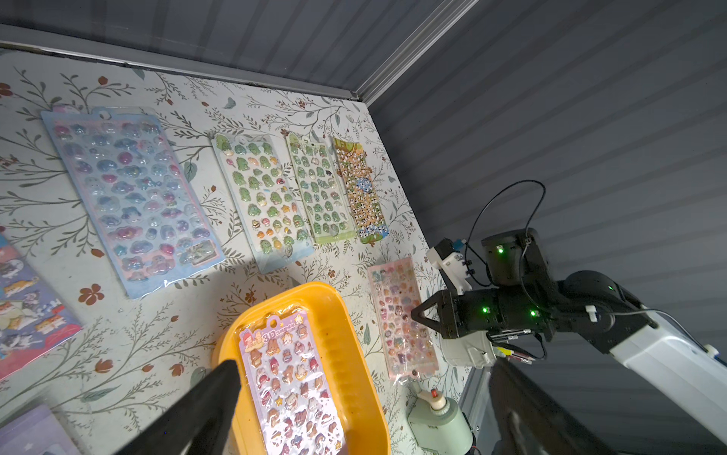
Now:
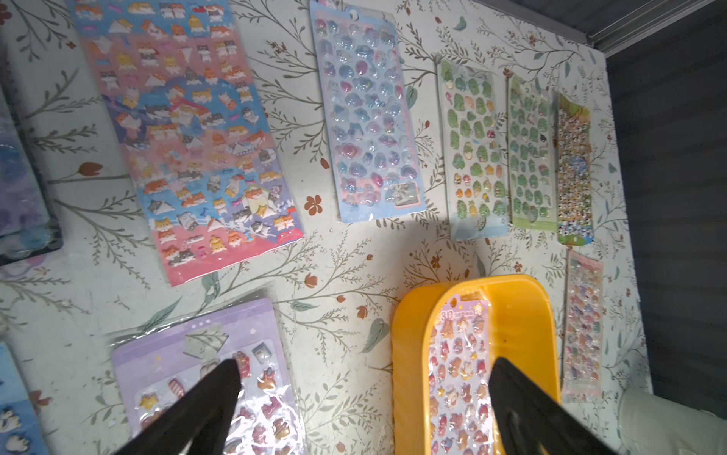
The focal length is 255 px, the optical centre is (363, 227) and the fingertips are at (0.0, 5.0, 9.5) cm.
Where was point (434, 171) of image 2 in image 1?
[230, 225]
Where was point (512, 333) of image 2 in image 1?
[329, 325]
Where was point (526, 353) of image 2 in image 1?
[342, 337]
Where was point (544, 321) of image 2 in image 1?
[341, 308]
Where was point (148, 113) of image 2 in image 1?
out of view
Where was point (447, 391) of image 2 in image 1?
[285, 397]
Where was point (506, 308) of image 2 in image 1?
[319, 309]
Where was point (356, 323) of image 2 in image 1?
[172, 382]
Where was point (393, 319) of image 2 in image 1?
[212, 361]
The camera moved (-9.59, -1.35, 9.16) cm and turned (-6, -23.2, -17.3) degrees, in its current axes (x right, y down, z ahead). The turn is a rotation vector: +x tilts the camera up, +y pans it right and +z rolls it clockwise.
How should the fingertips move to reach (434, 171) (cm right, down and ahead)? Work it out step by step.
Match in image 1: (230, 225)
Lens distortion: small
Without the rotation = (230, 225) rotated by (6, 23.2, 17.3) degrees = (351, 179)
Disparity in x = 351 − 434 = -83 px
Pixels from centre = 351 − 363 = -12 px
Depth = (focal length × move right − pixels from centre × move ahead) / disparity = (255 × (-9.59) − (-12) × 9.16) / (-83) = (-2445.45 − (-109.92)) / (-83) = -2335.53 / (-83) = 28.1 cm
Right of the camera ≈ 7.9 cm
Down from the camera ≈ -5.7 cm
Offset = (right, down, depth) − fingertips = (7.9, -5.7, 28.1) − (0.0, 5.0, 9.5) = (7.9, -10.7, 18.6) cm
Would closing now pinch that exact spot? no
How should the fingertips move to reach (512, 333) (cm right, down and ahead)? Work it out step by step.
Match in image 1: (329, 325)
Lens distortion: small
Without the rotation = (329, 325) rotated by (6, 23.2, 17.3) degrees = (408, 297)
Disparity in x = 408 − 512 = -104 px
Pixels from centre = 408 − 363 = 45 px
Depth = (focal length × move right − pixels from centre × move ahead) / disparity = (255 × (-9.59) − 45 × 9.16) / (-104) = (-2445.45 − 412.2) / (-104) = -2857.65 / (-104) = 27.5 cm
Right of the camera ≈ 16.1 cm
Down from the camera ≈ 10.7 cm
Offset = (right, down, depth) − fingertips = (16.1, 10.7, 27.5) − (0.0, 5.0, 9.5) = (16.1, 5.7, 18.0) cm
Would closing now pinch that exact spot? no
